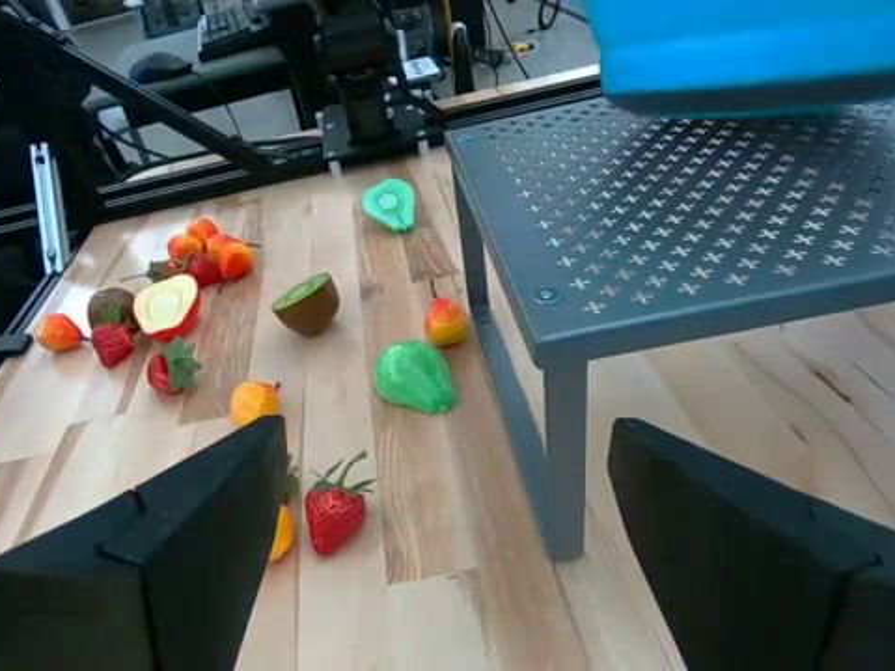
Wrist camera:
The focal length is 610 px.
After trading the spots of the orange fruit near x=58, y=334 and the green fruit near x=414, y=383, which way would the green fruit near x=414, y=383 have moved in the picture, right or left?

Left.

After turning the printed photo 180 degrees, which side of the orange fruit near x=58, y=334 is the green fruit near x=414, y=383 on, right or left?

Left.

